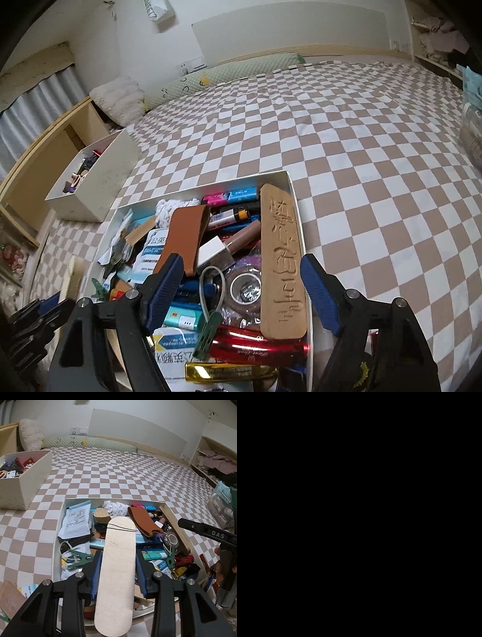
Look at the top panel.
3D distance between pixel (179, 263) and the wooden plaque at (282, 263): 8.9 cm
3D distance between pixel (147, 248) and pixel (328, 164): 28.9 cm
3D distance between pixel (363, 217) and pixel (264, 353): 18.6 cm
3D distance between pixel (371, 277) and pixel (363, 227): 6.3 cm
